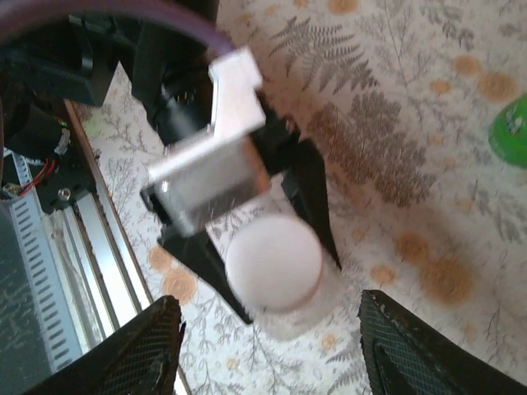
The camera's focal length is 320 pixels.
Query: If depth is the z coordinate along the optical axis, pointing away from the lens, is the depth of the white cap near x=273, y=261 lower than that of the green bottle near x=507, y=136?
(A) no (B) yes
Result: (B) yes
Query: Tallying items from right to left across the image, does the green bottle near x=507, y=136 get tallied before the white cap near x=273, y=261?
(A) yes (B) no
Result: (A) yes
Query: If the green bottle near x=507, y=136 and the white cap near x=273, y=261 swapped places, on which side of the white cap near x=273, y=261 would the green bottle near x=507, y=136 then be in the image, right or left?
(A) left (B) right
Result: (A) left
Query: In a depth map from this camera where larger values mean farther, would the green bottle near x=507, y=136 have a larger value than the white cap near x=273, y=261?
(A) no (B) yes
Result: (B) yes
